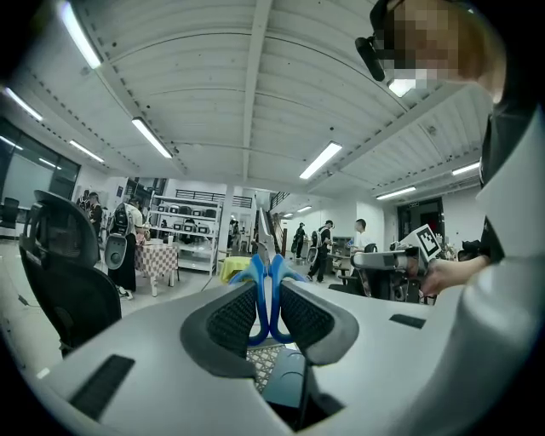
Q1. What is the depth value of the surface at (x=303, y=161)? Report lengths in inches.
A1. 107.0 in.

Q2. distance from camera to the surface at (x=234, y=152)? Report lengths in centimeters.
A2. 260.6 cm.

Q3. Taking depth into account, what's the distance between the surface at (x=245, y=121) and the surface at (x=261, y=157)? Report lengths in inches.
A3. 48.3 in.

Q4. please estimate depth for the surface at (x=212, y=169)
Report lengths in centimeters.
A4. 343.9 cm.

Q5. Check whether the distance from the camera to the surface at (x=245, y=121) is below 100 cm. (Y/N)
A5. N.

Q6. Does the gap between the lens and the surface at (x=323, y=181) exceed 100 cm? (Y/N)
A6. Y.

